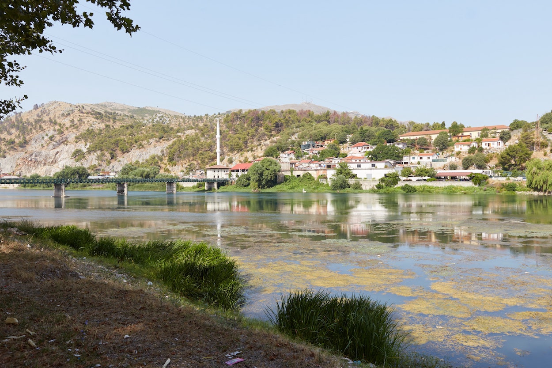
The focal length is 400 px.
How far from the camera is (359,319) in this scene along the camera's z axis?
7.04 metres

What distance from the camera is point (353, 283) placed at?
12336mm

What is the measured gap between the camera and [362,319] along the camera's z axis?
22.9 ft

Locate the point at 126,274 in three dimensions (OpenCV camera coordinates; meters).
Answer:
(-3.94, 2.37, 10.53)

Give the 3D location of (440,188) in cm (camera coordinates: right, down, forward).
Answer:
(3208, 86, 7831)

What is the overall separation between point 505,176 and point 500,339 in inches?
3167

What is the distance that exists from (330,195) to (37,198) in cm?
5268

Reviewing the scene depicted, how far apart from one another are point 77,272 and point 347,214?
29296 millimetres

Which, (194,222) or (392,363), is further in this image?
(194,222)

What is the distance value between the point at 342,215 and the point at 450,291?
78.3ft

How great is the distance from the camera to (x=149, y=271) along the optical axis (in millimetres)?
11148

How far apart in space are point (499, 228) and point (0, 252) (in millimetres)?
26259

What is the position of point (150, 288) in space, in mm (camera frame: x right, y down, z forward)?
(-2907, 2421, 9266)

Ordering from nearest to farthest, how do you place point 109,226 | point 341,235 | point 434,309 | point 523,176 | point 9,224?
point 434,309
point 9,224
point 341,235
point 109,226
point 523,176

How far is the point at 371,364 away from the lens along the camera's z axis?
246 inches

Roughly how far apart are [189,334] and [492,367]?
5.30 m

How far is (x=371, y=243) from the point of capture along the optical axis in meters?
20.3

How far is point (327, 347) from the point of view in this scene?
6.79 meters

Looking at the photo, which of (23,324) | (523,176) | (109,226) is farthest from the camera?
(523,176)

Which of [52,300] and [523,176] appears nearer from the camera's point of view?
[52,300]

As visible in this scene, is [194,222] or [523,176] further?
[523,176]

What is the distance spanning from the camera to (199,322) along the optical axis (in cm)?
660

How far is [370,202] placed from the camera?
52094 millimetres
